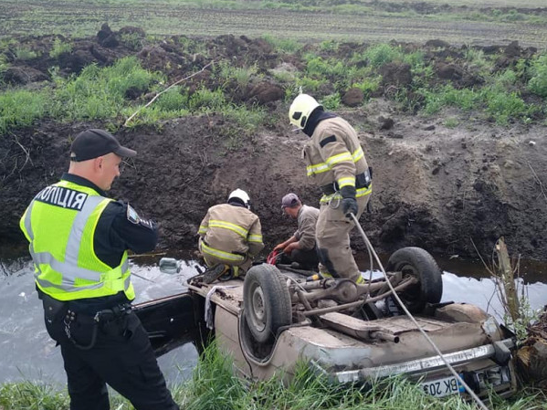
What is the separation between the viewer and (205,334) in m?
5.84

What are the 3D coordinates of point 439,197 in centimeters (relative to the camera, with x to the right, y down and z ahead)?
(266, -11, 839)

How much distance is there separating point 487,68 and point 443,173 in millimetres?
4754

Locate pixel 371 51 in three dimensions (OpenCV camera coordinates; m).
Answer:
(2.46, -3.86, 13.30)

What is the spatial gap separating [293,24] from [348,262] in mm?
16721

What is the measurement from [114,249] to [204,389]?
51.5 inches

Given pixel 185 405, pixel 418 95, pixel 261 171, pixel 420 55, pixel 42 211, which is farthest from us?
pixel 420 55

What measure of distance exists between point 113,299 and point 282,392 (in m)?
1.18

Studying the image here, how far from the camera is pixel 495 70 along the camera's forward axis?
11.8 m

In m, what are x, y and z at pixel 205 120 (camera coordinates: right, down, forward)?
(-1.25, -1.55, 9.58)

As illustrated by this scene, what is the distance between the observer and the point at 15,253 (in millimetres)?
7750

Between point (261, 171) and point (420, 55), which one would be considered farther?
point (420, 55)

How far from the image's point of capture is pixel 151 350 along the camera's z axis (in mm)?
3166

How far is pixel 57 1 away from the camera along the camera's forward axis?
24.7 m

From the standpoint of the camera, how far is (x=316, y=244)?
556cm

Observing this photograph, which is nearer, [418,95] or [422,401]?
[422,401]

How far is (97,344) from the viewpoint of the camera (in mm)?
2950

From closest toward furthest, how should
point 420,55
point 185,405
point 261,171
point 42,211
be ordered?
point 42,211 < point 185,405 < point 261,171 < point 420,55

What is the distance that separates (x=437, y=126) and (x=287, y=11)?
16.9 metres

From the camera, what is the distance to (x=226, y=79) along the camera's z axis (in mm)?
11131

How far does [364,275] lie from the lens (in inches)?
288

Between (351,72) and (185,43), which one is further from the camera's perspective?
(185,43)

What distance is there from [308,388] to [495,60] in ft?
37.9
